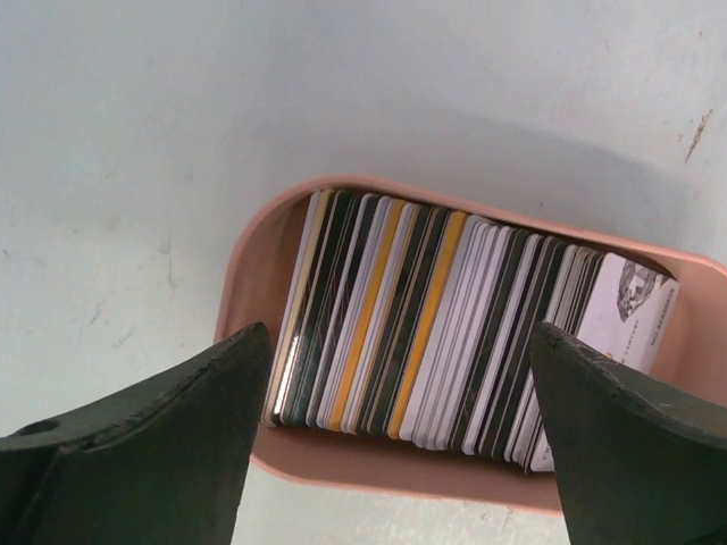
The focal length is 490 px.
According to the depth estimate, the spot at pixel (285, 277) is seventeen centimetres from the camera.
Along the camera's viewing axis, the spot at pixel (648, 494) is seven centimetres out.
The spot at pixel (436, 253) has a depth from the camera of seventeen centimetres.
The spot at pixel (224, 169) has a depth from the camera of nineteen centimetres.
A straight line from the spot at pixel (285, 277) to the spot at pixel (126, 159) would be eight centimetres long.
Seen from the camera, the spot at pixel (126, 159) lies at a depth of nineteen centimetres.
